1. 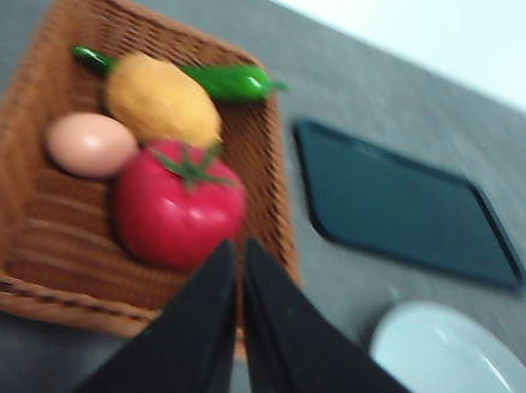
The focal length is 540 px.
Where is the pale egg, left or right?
left
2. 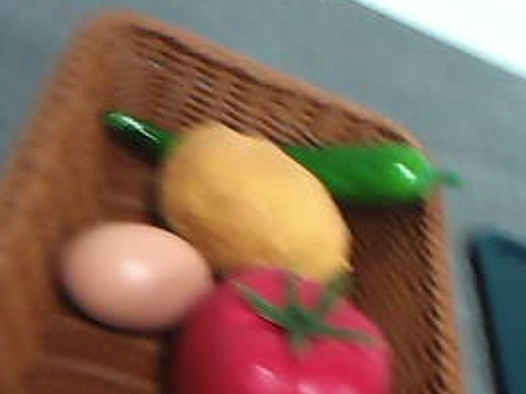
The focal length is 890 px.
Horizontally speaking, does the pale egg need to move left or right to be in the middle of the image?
right
